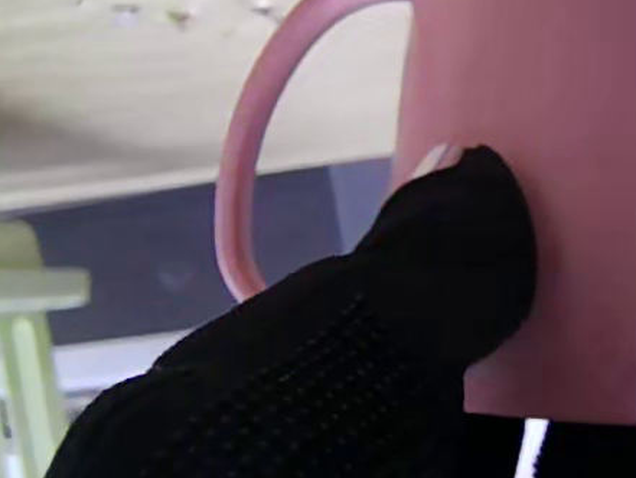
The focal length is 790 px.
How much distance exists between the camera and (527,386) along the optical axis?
10.5 cm

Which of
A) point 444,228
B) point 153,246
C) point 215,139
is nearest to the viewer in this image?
point 444,228

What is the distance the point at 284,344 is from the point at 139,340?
553 millimetres

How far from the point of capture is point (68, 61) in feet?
0.783

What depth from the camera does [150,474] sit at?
0.223ft

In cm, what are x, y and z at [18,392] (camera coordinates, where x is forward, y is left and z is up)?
(32.7, 10.6, -5.7)

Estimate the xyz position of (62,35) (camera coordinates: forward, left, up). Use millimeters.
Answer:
(216, 60, 50)

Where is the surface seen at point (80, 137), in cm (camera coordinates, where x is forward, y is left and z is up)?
(33.5, 8.7, 3.8)

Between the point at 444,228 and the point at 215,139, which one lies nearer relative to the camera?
the point at 444,228

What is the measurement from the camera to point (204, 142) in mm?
359

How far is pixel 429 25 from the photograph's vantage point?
127mm

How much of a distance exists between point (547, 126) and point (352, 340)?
0.046 m

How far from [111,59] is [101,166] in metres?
0.175

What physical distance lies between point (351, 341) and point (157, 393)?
18mm

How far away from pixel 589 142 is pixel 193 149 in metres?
0.286

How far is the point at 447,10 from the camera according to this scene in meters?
0.121

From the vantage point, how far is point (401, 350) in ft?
0.262

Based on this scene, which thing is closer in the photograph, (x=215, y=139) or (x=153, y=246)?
(x=215, y=139)

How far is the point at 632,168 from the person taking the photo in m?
0.100

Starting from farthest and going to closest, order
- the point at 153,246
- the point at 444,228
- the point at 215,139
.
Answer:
the point at 153,246 > the point at 215,139 > the point at 444,228

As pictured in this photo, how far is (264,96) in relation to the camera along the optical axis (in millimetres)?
162

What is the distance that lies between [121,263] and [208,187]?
0.089 m
